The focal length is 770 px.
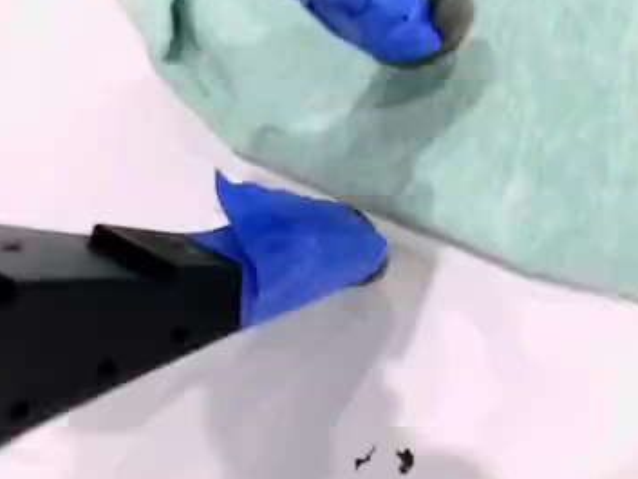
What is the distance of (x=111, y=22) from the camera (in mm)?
194

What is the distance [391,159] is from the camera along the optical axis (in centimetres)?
14.7

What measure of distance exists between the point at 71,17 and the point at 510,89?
11.3cm

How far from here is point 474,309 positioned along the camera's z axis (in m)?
0.133

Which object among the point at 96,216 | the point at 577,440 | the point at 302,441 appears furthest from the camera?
the point at 96,216

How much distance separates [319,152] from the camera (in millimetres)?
155

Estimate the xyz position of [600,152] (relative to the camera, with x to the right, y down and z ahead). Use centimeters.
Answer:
(4.8, -1.6, 12.7)

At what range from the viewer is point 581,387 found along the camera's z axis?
4.73 inches

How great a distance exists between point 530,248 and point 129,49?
110 mm

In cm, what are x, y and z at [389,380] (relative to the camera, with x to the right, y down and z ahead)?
(1.2, 2.7, 13.7)

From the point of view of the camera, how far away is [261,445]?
0.479 ft

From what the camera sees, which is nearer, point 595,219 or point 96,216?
point 595,219

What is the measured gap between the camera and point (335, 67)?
159 millimetres

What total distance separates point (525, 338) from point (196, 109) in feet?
0.295

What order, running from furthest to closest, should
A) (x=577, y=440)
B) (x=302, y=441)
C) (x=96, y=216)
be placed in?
1. (x=96, y=216)
2. (x=302, y=441)
3. (x=577, y=440)

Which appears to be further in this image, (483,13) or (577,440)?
(483,13)

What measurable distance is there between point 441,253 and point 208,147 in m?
0.060

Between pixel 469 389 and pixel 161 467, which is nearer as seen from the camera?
pixel 469 389

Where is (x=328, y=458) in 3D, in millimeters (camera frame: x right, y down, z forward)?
(2, 42, 139)

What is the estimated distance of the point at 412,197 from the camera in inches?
5.63

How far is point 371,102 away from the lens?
0.501 feet

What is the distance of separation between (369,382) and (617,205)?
5.5cm

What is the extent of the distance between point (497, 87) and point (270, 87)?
5.0 cm
